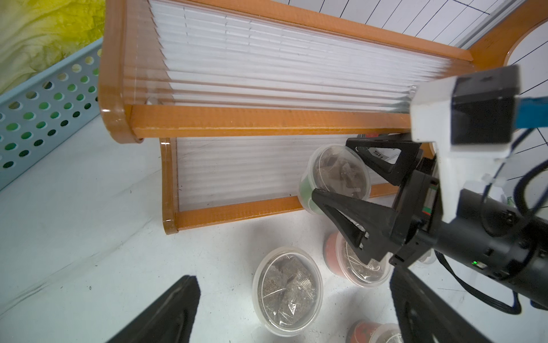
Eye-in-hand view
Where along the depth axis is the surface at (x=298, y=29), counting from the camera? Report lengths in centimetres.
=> Depth: 19.5 centimetres.
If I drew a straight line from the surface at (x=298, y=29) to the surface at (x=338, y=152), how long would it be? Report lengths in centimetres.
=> Approximately 12.7 centimetres.
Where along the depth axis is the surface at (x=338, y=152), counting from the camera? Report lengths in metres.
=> The depth is 0.223 metres.
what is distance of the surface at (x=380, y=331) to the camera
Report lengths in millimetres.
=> It's roughly 234 millimetres from the lens.
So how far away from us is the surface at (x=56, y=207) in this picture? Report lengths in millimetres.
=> Looks like 211 millimetres.
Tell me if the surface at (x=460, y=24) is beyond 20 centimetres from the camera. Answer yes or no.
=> Yes
